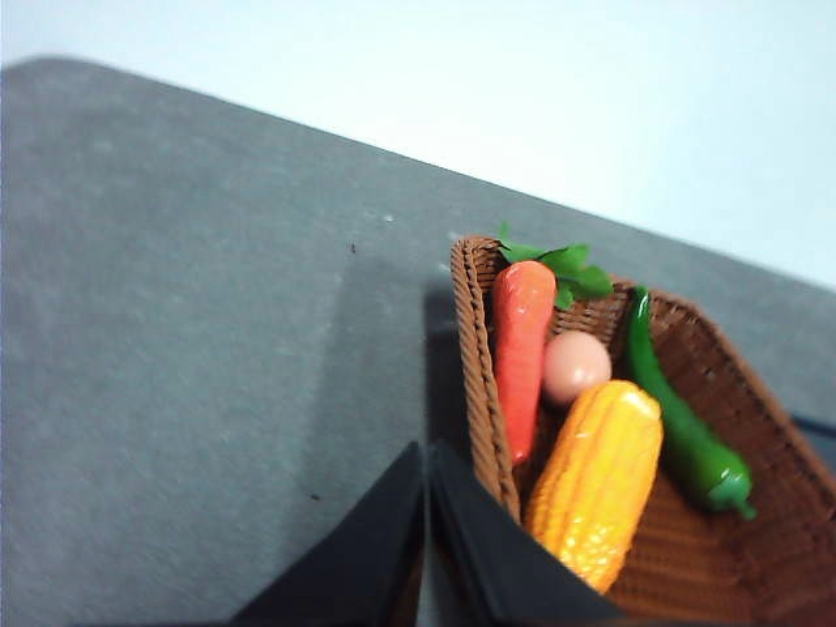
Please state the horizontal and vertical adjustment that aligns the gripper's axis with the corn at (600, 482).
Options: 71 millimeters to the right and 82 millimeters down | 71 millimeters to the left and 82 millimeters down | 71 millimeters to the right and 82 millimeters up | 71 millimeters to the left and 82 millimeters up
71 millimeters to the right and 82 millimeters down
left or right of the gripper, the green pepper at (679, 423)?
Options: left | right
right
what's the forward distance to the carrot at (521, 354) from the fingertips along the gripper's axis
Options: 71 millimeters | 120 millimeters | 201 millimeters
201 millimeters
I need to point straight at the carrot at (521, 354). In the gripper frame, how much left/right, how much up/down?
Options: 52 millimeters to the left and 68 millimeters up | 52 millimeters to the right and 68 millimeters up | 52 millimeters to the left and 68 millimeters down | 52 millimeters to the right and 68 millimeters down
52 millimeters to the right and 68 millimeters down
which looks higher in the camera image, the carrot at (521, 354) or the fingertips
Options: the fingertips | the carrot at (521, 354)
the carrot at (521, 354)
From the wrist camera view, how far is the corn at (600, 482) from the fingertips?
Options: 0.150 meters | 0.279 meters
0.150 meters
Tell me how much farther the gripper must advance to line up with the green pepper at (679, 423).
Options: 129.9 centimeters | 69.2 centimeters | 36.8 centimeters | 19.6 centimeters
19.6 centimeters
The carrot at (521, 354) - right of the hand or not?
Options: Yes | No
Yes
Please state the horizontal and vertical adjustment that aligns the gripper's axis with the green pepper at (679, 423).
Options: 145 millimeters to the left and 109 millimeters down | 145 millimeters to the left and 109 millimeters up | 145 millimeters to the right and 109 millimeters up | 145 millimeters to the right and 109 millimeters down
145 millimeters to the right and 109 millimeters down
